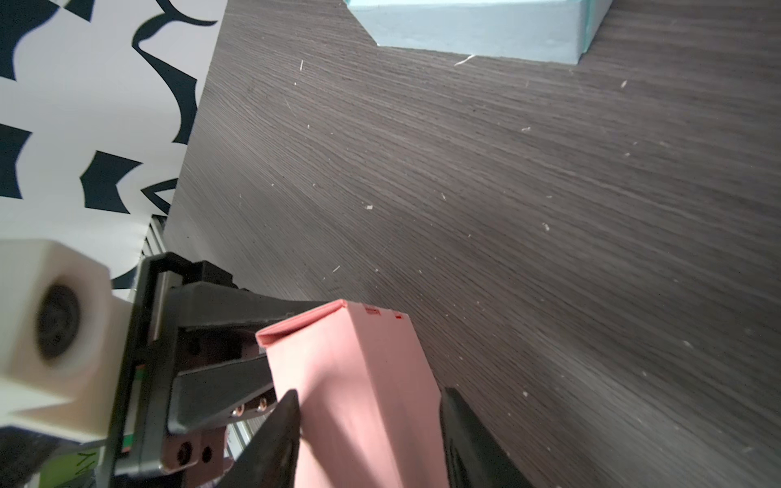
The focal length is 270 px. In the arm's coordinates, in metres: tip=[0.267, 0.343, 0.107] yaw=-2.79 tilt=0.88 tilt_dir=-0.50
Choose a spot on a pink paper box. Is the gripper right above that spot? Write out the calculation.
Pink paper box: at (345, 353)
Where the gripper would land: (369, 402)
Gap right in the image ≈ -0.006 m
Gap up in the image ≈ 0.016 m
Image right, in the arm's axes = (cos(yaw), sin(yaw)) = (cos(-2.79), sin(-2.79)) = (-0.939, -0.344)
Image up, in the arm's axes = (-sin(yaw), cos(yaw)) = (0.344, -0.939)
Move = gap right × image right + gap up × image up = -0.006 × (-0.939, -0.344) + 0.016 × (0.344, -0.939) = (0.011, -0.013) m
Goal = tip + move = (0.267, 0.343) + (0.011, -0.013) = (0.278, 0.330) m
Length of the move = √(0.011² + (-0.013)²) = 0.017 m
Lined up (within 0.02 m)? 0.017 < 0.02, so yes
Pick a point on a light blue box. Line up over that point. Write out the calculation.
Light blue box: at (527, 29)
Where the gripper would land: (369, 402)
Gap right in the image ≈ 0.051 m
Gap up in the image ≈ 0.156 m
Image right, in the arm's axes = (cos(yaw), sin(yaw)) = (cos(-2.79), sin(-2.79)) = (-0.939, -0.344)
Image up, in the arm's axes = (-sin(yaw), cos(yaw)) = (0.344, -0.939)
Move = gap right × image right + gap up × image up = 0.051 × (-0.939, -0.344) + 0.156 × (0.344, -0.939) = (0.006, -0.164) m
Goal = tip + move = (0.267, 0.343) + (0.006, -0.164) = (0.273, 0.179) m
Length of the move = √(0.006² + (-0.164)²) = 0.164 m
Lined up already (within 0.02 m)? 0.164 ≥ 0.02, so no
